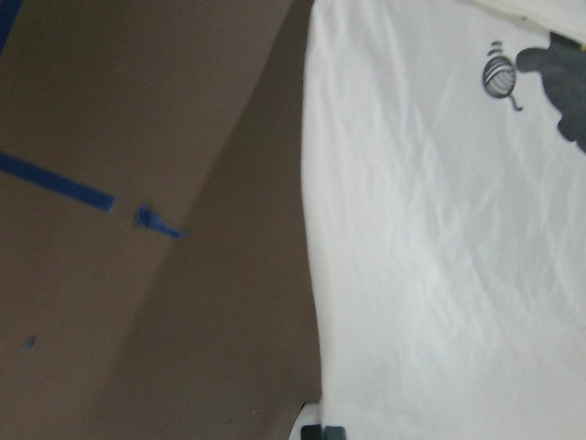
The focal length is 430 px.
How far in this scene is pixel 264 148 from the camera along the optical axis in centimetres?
29.4

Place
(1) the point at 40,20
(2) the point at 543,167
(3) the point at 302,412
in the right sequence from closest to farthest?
(1) the point at 40,20 < (3) the point at 302,412 < (2) the point at 543,167

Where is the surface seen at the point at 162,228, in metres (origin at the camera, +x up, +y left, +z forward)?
(-0.004, 0.087, 0.283)

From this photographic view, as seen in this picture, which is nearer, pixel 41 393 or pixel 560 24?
pixel 41 393

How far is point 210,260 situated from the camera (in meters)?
0.29

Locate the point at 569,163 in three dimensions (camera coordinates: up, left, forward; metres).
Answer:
(0.049, -0.231, 0.356)

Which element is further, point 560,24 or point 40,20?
point 560,24

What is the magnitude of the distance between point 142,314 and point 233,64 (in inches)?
7.03

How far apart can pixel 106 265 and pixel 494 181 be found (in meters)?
0.30

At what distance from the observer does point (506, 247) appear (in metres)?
0.35

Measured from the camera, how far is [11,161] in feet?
0.84

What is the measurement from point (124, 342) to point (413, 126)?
0.833ft

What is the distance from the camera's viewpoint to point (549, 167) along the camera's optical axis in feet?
1.16

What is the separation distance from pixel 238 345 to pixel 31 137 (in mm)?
190

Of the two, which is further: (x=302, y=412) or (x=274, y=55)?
(x=302, y=412)

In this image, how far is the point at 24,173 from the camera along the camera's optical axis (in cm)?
25.9

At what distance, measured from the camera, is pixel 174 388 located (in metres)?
0.30

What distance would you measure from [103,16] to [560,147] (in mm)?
357

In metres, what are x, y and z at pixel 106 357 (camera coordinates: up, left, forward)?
(-0.090, 0.125, 0.284)

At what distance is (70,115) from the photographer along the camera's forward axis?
0.861 feet

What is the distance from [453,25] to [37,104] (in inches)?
11.43

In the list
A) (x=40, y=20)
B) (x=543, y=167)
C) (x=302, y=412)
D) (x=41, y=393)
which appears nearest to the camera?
(x=40, y=20)

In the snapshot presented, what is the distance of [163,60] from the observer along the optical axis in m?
0.27
